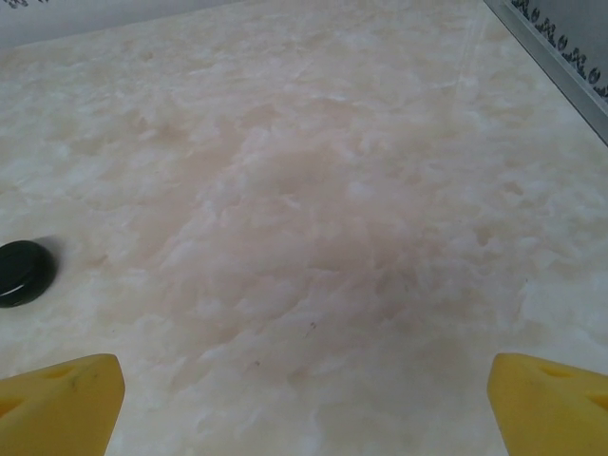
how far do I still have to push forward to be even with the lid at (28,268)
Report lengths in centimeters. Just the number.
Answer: 14.4
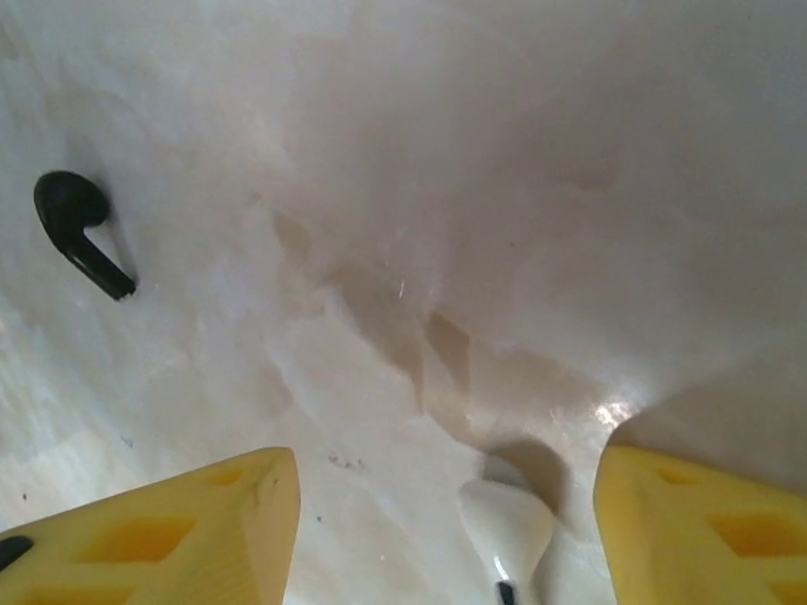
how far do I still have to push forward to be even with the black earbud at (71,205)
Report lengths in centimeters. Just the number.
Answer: 5.5
